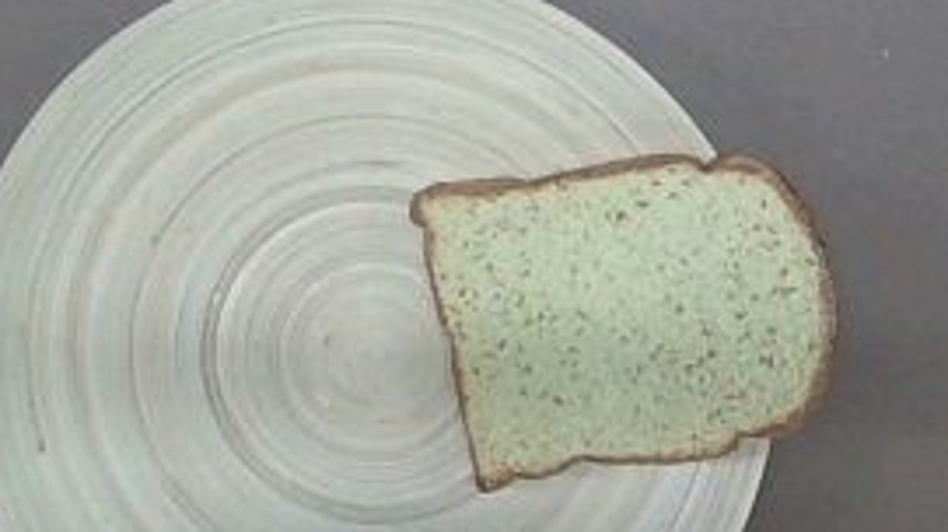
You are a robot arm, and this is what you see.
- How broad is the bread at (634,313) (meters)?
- 0.140 meters
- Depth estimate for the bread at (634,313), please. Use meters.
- 0.481 meters
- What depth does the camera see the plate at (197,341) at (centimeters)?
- 51.8 centimeters
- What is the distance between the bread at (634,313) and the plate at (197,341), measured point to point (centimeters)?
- 16.9 centimeters
